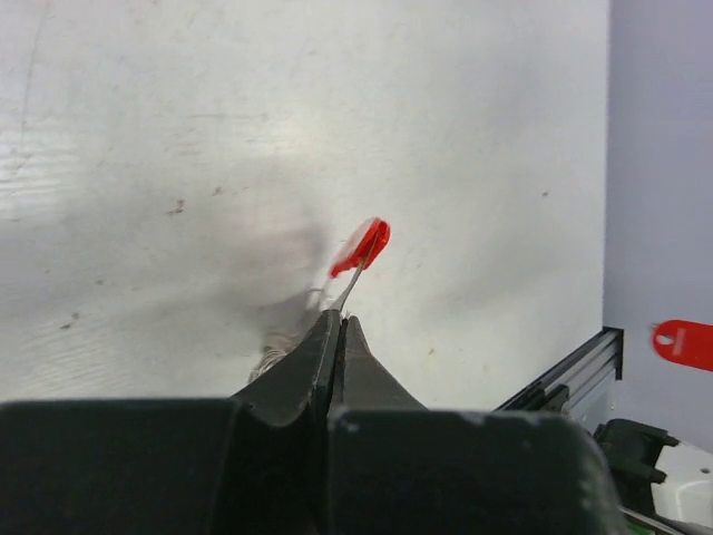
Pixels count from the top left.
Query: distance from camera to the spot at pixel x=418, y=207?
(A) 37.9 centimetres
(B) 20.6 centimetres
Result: A
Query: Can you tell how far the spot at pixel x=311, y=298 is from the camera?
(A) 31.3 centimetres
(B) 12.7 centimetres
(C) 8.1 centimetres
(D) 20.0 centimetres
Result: A
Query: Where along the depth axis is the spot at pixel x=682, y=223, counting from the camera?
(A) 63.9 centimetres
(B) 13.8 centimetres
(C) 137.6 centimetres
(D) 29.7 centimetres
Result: A
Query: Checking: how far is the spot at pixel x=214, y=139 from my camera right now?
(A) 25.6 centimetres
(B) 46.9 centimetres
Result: A
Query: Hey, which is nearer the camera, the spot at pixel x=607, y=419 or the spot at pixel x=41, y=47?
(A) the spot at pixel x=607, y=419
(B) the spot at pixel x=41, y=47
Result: B
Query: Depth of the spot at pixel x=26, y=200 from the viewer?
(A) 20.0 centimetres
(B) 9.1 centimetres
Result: A
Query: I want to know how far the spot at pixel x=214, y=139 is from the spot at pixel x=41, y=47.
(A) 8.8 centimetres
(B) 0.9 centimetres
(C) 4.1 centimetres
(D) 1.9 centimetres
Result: A
